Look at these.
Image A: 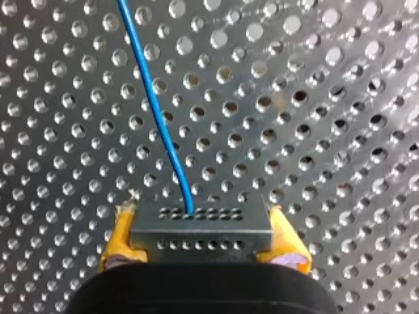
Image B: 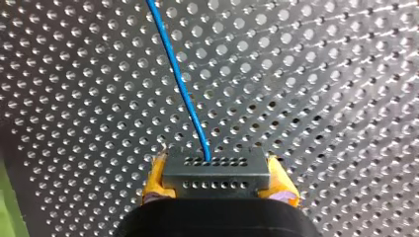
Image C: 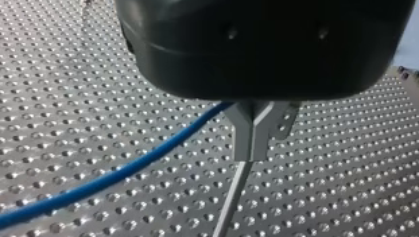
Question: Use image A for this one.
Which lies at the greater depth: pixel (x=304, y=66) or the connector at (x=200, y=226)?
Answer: pixel (x=304, y=66)

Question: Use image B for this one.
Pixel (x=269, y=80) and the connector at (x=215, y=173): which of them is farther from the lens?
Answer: pixel (x=269, y=80)

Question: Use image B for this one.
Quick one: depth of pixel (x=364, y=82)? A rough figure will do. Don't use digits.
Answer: twenty-seven centimetres

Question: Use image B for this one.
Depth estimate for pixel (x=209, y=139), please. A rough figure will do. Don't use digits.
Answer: thirty-one centimetres

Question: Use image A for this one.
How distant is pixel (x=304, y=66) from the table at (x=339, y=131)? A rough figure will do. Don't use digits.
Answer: four centimetres

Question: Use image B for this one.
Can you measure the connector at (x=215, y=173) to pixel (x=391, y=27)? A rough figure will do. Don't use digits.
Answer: twenty-four centimetres

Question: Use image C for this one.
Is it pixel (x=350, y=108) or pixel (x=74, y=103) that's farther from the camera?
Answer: pixel (x=350, y=108)

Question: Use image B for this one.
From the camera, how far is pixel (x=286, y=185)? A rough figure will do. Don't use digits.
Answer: eleven centimetres

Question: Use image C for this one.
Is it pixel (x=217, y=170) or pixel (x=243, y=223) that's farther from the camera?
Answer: pixel (x=217, y=170)

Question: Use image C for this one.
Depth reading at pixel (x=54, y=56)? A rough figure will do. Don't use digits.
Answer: forty-six centimetres

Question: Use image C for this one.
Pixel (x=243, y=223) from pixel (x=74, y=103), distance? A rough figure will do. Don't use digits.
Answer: twenty centimetres

